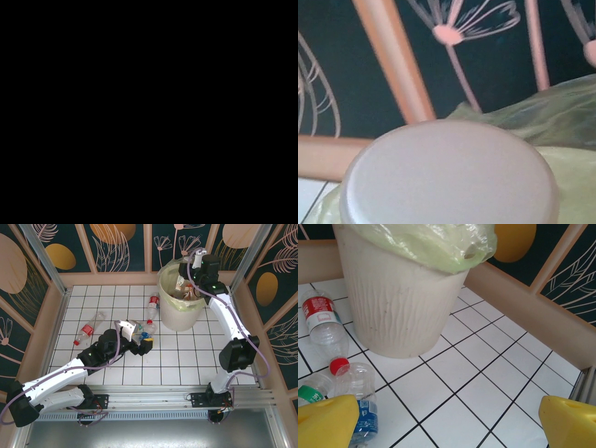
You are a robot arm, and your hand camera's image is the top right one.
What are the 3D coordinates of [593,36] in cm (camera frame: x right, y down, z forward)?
(12.7, -6.6, 31.5)

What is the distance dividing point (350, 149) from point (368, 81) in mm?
159

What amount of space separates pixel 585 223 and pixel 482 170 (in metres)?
0.192

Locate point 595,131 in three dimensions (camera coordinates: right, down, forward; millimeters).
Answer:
(76, 10, 186)

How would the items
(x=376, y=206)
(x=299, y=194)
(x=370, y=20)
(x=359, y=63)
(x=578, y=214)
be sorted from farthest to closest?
(x=299, y=194)
(x=359, y=63)
(x=370, y=20)
(x=578, y=214)
(x=376, y=206)

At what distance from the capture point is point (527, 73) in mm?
362

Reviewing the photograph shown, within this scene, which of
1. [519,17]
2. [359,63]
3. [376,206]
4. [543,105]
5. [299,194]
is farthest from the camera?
[299,194]

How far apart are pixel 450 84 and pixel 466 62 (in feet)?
0.121

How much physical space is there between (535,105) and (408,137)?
13.0 cm

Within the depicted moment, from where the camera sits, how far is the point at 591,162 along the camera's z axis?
0.640 feet

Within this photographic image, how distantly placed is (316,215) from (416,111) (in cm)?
26.0

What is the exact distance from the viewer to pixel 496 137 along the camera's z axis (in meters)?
0.073

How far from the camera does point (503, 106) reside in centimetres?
40.3

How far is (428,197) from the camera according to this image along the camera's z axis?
6.1cm

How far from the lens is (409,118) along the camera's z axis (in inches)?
18.26

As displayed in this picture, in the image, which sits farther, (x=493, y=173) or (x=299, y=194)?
(x=299, y=194)

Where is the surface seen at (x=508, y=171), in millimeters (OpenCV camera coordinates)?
(11, 11, 66)

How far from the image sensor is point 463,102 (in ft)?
1.365

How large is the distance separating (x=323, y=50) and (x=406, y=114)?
125 mm

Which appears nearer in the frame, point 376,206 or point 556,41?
point 376,206

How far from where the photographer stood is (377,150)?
2.78 inches

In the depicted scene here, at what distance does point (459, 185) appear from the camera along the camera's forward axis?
0.207ft

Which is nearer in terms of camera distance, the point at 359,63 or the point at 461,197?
the point at 461,197
